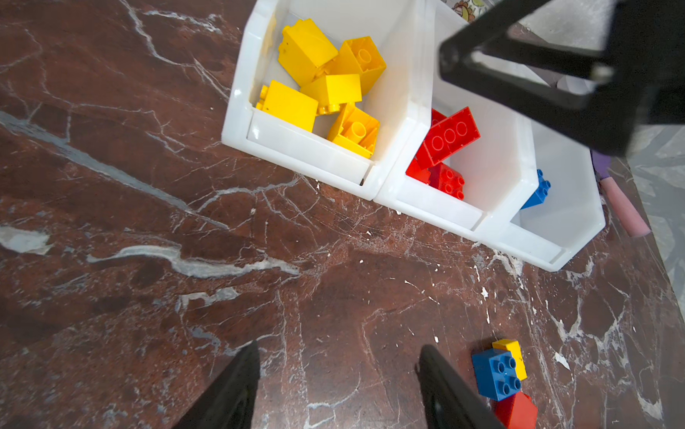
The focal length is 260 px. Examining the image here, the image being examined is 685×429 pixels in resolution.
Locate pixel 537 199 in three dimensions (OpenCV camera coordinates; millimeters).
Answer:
(224, -16, 301)

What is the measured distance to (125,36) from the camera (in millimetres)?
187

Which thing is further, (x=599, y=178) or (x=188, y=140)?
(x=599, y=178)

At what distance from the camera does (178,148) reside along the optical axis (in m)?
0.184

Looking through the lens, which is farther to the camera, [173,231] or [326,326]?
[326,326]

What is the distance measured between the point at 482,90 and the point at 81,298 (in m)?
0.232

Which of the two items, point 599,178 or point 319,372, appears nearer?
point 319,372

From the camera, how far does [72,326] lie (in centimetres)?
13.7

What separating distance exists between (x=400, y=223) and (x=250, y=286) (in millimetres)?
148

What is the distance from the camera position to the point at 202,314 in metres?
0.165

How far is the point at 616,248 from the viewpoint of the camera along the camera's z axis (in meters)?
0.441

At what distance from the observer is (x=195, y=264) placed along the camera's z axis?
0.558 ft

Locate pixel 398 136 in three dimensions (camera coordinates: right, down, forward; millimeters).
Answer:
(41, -53, 188)

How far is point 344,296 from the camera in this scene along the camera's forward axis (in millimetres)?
210

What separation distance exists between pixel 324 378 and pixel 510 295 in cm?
23.1

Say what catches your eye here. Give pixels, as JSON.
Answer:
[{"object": "blue plastic brick", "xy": [538, 190]}]

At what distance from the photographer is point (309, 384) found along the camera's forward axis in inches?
7.15

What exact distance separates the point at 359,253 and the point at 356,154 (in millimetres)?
80
